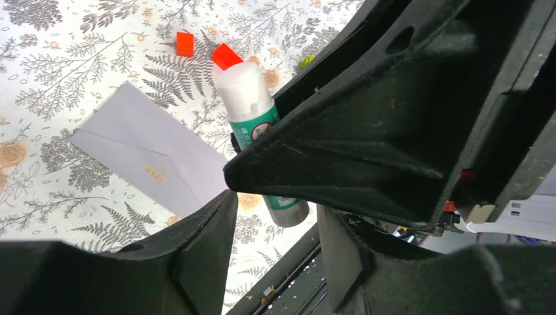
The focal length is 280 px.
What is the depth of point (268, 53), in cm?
48.7
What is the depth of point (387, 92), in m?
0.086
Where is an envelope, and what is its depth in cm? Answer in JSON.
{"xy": [132, 136], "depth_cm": 39.4}
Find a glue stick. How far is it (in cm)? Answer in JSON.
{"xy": [248, 101], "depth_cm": 9.9}
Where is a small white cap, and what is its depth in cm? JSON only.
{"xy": [240, 83], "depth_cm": 9.6}
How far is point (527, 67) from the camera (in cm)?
6.5
